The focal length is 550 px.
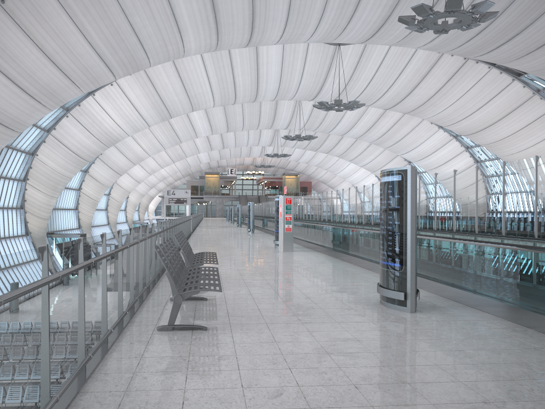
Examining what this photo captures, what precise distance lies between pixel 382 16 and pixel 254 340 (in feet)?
92.2

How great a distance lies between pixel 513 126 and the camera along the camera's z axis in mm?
48783

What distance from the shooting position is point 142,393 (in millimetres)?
3831

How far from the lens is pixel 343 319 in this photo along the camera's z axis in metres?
6.55

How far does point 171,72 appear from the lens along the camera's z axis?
42.6 metres

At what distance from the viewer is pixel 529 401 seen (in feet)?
12.3

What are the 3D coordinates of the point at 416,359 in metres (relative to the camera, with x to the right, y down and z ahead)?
(1.27, 1.36, 4.81)

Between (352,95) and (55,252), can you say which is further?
(352,95)

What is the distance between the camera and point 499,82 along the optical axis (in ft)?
148

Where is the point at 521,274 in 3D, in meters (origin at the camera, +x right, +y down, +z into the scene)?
(2.95, 0.82, 6.51)

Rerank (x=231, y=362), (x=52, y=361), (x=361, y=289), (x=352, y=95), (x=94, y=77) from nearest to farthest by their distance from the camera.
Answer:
(x=52, y=361), (x=231, y=362), (x=361, y=289), (x=94, y=77), (x=352, y=95)

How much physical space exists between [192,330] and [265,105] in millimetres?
57891

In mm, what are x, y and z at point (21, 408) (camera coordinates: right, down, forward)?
(-1388, 1126, 3016)

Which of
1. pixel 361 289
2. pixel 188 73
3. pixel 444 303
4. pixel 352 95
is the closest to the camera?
pixel 444 303

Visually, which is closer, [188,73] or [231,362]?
[231,362]

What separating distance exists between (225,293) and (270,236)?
20529 millimetres

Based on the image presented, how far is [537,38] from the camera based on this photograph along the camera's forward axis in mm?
31211

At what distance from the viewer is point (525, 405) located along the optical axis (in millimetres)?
3670

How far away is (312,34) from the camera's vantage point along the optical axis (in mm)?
32495

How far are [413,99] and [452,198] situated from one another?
39.3m

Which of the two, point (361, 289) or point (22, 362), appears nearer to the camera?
point (22, 362)

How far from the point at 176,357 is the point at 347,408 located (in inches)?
71.0

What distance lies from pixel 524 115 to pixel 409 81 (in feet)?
34.6
